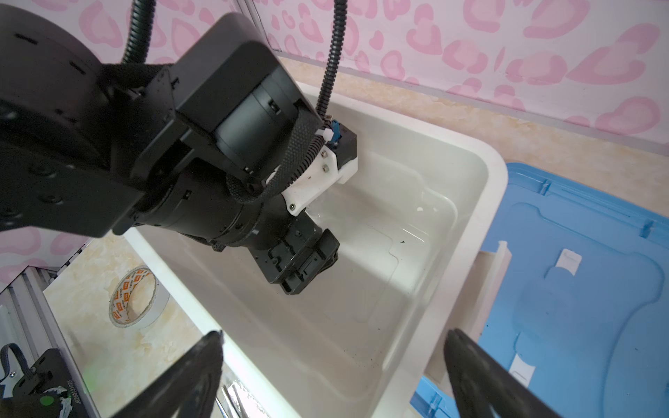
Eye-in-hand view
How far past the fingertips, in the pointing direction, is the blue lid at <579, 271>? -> In the gripper's forward direction, the gap from the tips to the blue lid at <579, 271> measures 6.0 inches.
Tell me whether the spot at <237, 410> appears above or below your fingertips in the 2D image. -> The spot at <237, 410> appears below the fingertips in the 2D image.
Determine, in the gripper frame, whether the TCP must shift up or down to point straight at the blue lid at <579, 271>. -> To aim directly at the blue lid at <579, 271>, the end effector must shift, in its own frame, down.
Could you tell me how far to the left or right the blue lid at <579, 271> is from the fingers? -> Seen from the wrist camera, the blue lid at <579, 271> is offset from the fingertips by 11.6 inches right.
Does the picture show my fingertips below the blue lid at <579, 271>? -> Yes.
